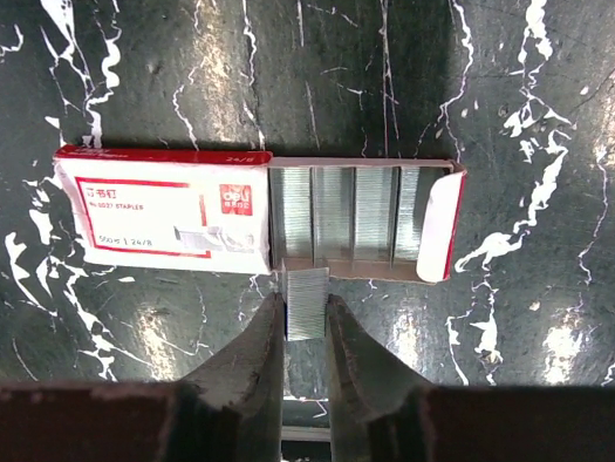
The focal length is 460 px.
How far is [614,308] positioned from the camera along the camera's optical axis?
0.513 ft

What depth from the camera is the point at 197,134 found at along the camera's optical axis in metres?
0.145

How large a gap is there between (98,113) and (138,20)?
0.106ft

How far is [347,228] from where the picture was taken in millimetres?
150

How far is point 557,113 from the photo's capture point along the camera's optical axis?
128mm

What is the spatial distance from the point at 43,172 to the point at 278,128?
0.278 ft

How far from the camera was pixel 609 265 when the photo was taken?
149mm

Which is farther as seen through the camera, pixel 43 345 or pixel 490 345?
pixel 43 345

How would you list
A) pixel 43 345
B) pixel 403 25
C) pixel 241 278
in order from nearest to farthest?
pixel 403 25 → pixel 241 278 → pixel 43 345

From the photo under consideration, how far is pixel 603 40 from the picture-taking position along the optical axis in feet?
0.388

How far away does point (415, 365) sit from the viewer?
0.592ft

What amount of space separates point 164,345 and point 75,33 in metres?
0.120

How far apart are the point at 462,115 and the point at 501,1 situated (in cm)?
3.0

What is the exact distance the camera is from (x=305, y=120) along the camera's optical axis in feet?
0.455

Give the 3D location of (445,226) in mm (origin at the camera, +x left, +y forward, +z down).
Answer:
(-42, 137, -1)

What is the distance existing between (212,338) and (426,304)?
0.285 feet

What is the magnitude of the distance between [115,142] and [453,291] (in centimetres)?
12.5

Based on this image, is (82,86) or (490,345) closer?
(82,86)

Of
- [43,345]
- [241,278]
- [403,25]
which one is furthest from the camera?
[43,345]

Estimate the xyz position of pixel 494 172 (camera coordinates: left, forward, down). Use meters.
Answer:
(-0.057, 0.139, -0.018)

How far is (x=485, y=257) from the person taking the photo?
0.153 meters

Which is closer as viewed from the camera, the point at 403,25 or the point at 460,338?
the point at 403,25

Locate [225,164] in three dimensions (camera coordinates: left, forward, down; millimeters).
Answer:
(24, 138, -20)
